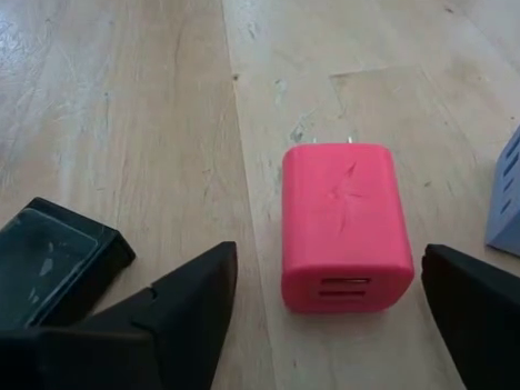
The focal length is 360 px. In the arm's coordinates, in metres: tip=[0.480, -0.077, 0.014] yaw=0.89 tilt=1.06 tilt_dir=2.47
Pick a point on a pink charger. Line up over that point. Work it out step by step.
Pink charger: at (343, 227)
Where the gripper would land: (327, 255)
Error right in the picture ≈ 0.002 m
Error up in the picture ≈ -0.007 m, after correcting for the viewing angle (in raw pixels, the point is above the landing spot)
Picture right, in the arm's axes = (cos(yaw), sin(yaw)) = (cos(0.89), sin(0.89)) = (0.629, 0.777)
Picture up, in the arm's axes = (-sin(yaw), cos(yaw)) = (-0.777, 0.629)
Move = error right × picture right + error up × picture up = 0.002 × (0.629, 0.777) + (-0.007) × (-0.777, 0.629) = (0.007, -0.003) m
Goal = tip + move = (0.480, -0.077) + (0.007, -0.003) = (0.487, -0.080) m
Distance to move = √(0.007² + (-0.003)²) = 0.008 m
Already lined up (within 0.02 m)? 0.008 < 0.02, so yes
